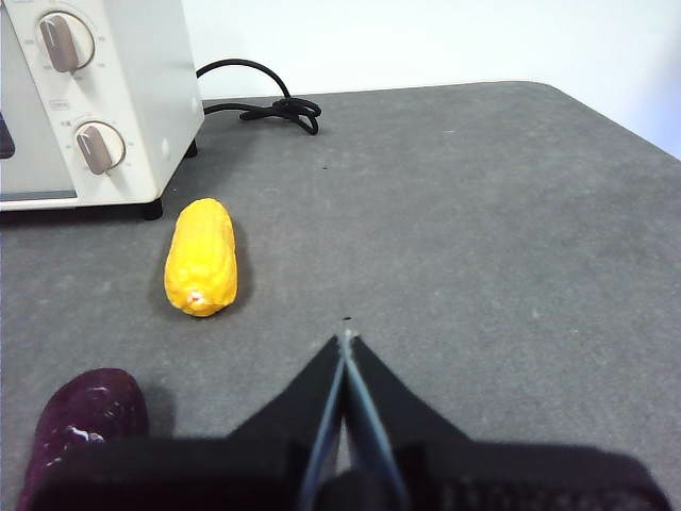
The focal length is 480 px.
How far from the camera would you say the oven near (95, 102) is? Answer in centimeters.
34.8
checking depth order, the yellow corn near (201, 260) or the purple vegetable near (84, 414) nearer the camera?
purple vegetable
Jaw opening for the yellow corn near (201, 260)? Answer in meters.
0.045
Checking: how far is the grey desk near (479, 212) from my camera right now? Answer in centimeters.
42.9
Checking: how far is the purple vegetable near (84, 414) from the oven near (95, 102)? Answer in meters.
0.239
